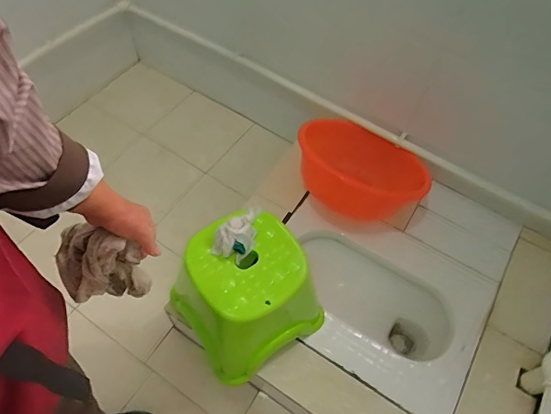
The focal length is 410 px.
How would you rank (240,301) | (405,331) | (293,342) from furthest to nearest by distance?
1. (405,331)
2. (293,342)
3. (240,301)

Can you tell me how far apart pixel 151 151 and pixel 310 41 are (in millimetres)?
770

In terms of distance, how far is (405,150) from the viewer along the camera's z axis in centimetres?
124.1

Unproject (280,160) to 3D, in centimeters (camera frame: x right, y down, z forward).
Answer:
(2.0, -19.2, 171.5)

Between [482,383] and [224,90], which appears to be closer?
[482,383]

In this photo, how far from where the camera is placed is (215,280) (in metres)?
0.81

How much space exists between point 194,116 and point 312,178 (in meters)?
0.76

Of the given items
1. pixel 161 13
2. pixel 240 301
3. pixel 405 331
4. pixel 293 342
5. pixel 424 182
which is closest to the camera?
pixel 240 301

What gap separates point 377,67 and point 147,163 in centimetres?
93.0

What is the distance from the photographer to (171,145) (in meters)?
1.58

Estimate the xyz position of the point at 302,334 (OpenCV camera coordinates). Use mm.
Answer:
(66, 313, 1020)

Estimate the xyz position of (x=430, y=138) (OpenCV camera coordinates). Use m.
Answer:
(0.494, -0.219, 1.320)

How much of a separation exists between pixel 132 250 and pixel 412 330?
93.7cm

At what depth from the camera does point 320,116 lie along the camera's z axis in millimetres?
1376

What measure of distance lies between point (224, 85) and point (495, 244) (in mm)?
1083

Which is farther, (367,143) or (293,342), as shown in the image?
(367,143)

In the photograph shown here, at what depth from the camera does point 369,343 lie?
1103 millimetres

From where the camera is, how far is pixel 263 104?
5.049 feet

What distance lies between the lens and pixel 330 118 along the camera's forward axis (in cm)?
135.5

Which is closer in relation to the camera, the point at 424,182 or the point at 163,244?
the point at 424,182

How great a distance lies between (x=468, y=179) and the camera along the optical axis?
1.20 m

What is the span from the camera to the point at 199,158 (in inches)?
60.15

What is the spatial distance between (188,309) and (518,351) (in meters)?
0.84
